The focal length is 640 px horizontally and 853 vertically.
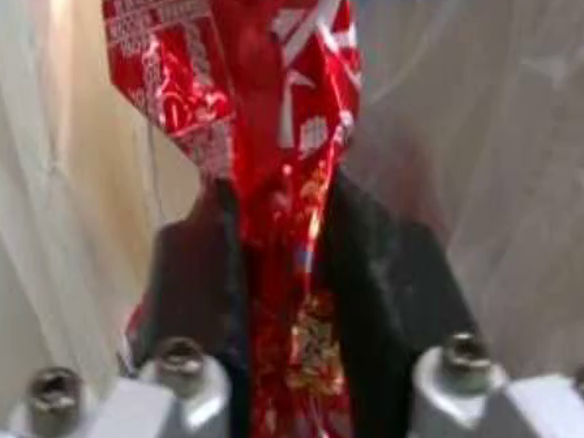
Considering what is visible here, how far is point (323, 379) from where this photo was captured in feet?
0.37

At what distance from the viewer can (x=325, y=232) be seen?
0.11 metres

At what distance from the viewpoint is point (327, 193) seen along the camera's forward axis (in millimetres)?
114

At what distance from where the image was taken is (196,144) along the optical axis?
114 millimetres

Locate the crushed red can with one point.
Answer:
(243, 0)
